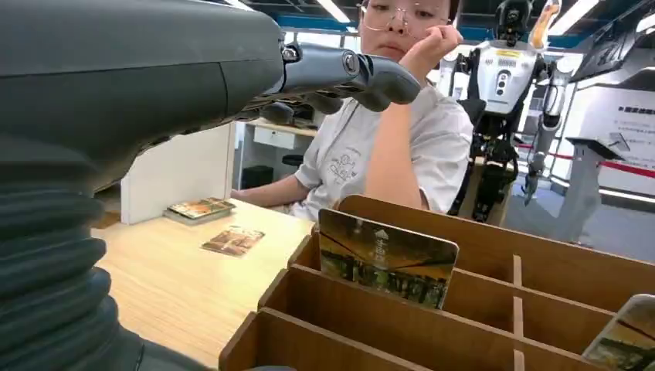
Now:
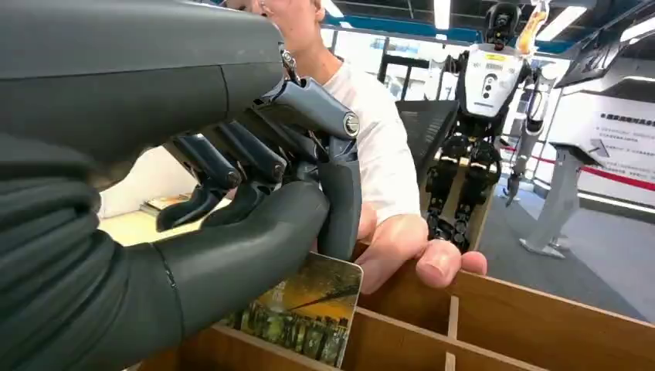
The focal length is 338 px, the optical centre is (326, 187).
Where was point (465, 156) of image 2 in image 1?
[480, 155]
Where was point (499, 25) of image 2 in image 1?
[510, 21]
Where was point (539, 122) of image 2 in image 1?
[556, 117]
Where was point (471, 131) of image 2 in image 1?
[486, 129]
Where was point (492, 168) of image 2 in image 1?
[509, 166]
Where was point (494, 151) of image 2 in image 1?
[510, 148]
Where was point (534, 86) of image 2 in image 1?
[549, 80]
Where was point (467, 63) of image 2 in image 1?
[479, 61]
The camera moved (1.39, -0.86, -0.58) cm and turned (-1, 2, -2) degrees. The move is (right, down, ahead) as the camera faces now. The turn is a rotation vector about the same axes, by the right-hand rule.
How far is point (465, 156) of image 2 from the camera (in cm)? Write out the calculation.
Match in image 1: (480, 155)
Lens distortion: small
Without the rotation = (480, 155) rotated by (1, -2, 2) degrees = (467, 155)
Shift in x = 467 - 465 = 2 px, too small to triangulate
Depth ≈ 189.3 cm
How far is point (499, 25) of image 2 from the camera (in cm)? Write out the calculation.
Match in image 1: (510, 21)
Lens distortion: small
Without the rotation = (510, 21) rotated by (1, -2, 2) degrees = (502, 23)
Shift in x = 502 - 499 = 3 px, too small to triangulate
Depth ≈ 173.7 cm
